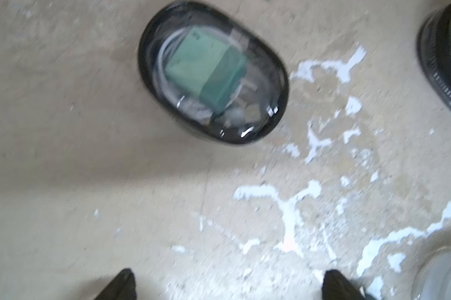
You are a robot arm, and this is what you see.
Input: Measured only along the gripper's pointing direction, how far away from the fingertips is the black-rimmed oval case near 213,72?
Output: 109 millimeters
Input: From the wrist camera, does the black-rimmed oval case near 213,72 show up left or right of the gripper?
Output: Left
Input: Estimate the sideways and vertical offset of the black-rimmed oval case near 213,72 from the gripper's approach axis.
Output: Left by 11 millimeters / up by 51 millimeters
